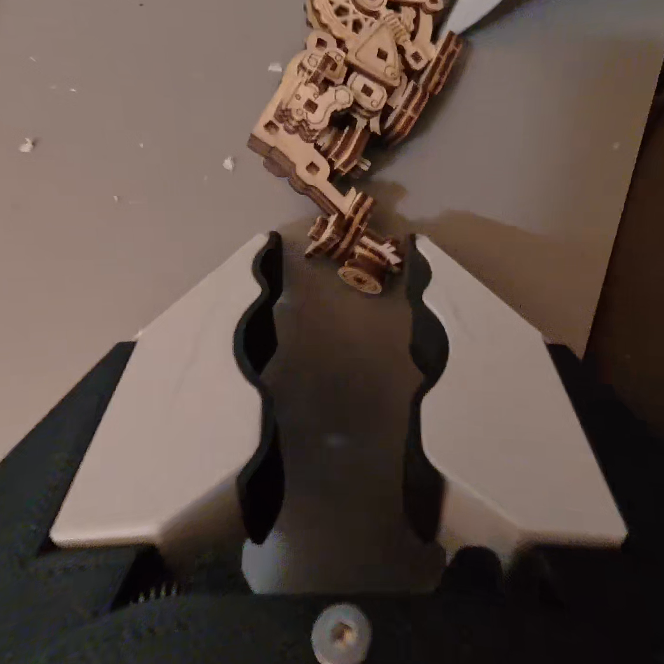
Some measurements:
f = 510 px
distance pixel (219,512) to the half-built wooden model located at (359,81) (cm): 11.6
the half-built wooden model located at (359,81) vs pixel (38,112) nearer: half-built wooden model located at (359,81)
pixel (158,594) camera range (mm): 67
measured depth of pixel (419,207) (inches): 6.3
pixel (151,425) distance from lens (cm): 8.0
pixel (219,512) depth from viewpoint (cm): 6.9
